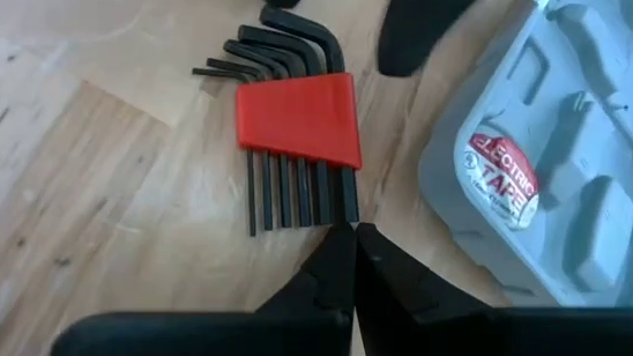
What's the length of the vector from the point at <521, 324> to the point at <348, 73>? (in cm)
8.3 centimetres
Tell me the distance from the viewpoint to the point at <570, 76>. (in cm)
15.9 centimetres
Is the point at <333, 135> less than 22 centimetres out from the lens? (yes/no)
yes
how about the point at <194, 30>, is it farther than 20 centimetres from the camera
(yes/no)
no
